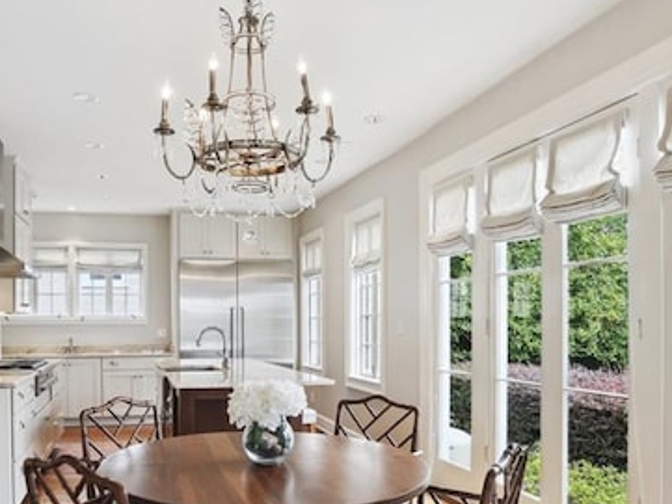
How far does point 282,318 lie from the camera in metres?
7.76

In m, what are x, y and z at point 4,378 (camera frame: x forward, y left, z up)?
(3.64, 1.98, -0.75)

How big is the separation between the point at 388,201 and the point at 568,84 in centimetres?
230

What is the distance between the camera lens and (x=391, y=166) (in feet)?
17.9

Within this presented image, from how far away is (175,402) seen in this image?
4.08m

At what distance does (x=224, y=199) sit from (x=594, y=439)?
16.3 ft

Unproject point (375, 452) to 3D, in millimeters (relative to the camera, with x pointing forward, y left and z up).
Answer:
(2506, -151, -796)

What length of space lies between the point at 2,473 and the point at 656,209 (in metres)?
3.57

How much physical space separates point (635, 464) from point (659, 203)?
1.10m

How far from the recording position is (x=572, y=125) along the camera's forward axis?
3.33m

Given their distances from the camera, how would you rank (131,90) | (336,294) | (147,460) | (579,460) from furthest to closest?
(336,294) > (131,90) > (579,460) > (147,460)

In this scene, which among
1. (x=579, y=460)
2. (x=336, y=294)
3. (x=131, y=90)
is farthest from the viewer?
(x=336, y=294)

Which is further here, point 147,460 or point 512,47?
point 512,47

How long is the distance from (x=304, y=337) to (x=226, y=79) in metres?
4.59

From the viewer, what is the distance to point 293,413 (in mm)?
2198

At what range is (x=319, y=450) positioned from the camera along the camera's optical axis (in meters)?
2.53

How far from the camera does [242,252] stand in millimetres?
7698

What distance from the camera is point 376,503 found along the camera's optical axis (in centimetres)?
180

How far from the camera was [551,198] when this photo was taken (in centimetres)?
339

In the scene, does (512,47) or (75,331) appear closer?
(512,47)

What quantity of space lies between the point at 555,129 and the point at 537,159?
20 centimetres

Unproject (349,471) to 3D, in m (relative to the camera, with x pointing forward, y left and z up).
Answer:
(2.18, -0.04, -0.76)

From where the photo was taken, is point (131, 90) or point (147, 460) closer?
point (147, 460)
